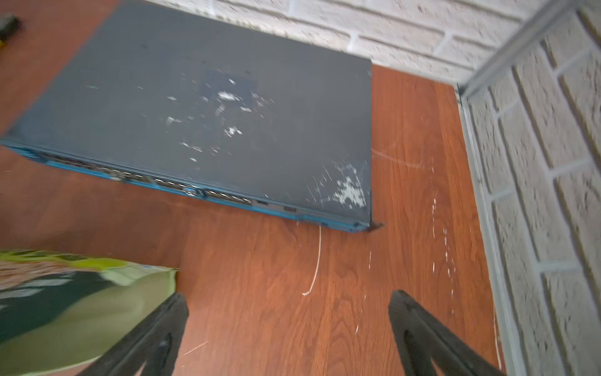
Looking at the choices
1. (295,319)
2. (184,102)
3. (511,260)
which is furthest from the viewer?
(511,260)

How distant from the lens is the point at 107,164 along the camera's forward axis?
24.9 cm

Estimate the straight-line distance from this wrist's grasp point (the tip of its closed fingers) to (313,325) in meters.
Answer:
0.188

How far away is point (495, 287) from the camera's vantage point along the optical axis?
0.986 ft

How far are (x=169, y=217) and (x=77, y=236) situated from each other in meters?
0.103

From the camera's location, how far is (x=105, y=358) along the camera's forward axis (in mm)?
58

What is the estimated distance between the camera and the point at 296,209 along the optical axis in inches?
10.27

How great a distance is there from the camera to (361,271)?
0.923 feet

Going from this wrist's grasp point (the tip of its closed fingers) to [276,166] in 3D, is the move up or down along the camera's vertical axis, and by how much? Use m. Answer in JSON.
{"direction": "up", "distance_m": 0.073}

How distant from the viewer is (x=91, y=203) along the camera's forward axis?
270mm

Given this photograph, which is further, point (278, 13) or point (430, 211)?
point (278, 13)

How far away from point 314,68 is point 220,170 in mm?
232

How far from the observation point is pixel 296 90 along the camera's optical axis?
1.090 feet

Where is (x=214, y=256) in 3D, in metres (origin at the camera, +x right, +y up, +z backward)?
(-0.094, -0.083, -0.265)

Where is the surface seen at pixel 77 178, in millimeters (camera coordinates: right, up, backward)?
(-283, 8, -280)

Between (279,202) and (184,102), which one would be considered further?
(184,102)

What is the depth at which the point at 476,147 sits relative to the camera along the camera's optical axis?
403 mm

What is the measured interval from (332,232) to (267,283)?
108 millimetres

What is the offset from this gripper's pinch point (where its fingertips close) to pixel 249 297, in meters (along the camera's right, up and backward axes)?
(-0.049, -0.075, -0.157)

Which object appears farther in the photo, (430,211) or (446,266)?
(430,211)

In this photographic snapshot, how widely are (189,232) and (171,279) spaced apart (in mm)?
55

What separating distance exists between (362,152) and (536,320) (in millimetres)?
301

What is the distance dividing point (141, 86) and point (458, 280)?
51.6 cm

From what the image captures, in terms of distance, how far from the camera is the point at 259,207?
0.276 meters

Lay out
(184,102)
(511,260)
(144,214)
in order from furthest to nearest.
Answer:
(511,260) > (184,102) > (144,214)

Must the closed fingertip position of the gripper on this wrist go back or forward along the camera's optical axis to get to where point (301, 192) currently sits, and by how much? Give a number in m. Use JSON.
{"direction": "forward", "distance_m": 0.170}

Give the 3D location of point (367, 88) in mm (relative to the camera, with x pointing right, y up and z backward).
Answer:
(131, 152, -356)
